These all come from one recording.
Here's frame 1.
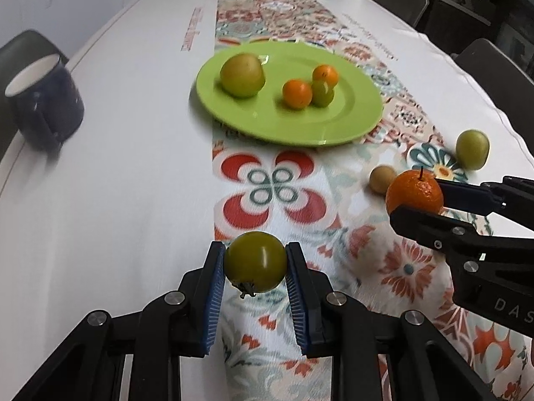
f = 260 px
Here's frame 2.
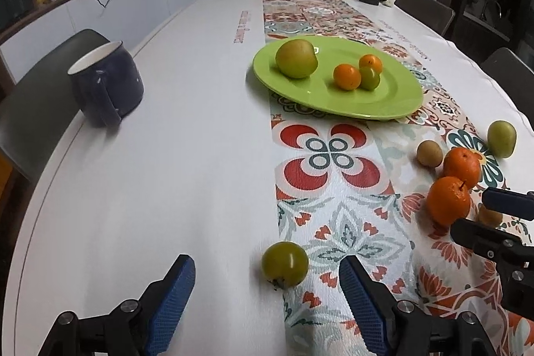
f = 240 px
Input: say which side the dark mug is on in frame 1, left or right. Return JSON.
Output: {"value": "left"}
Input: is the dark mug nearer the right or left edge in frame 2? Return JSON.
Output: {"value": "left"}
